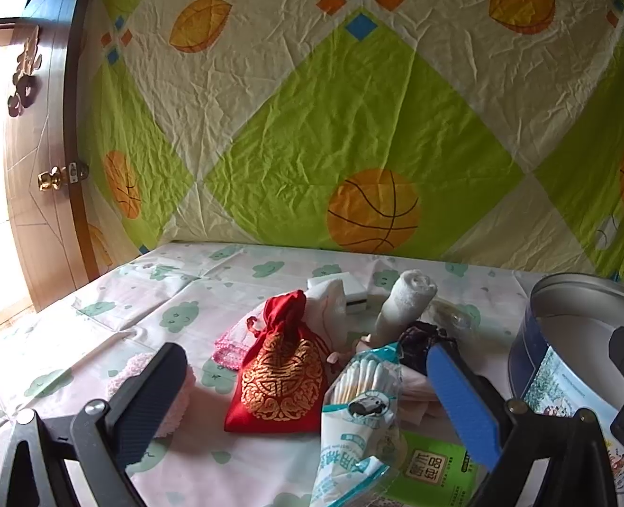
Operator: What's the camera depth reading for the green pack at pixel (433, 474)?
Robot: Its depth is about 0.114 m.
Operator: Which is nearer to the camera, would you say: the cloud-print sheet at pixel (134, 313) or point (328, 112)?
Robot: That's the cloud-print sheet at pixel (134, 313).
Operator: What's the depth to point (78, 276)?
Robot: Roughly 0.650 m.
